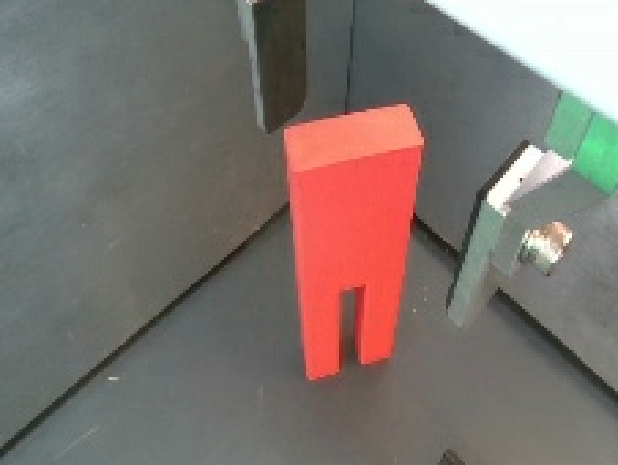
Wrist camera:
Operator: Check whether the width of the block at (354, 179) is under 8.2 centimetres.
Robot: Yes.
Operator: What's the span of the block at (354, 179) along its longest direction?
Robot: Roughly 15.0 centimetres.
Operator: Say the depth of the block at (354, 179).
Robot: Roughly 20.3 centimetres.
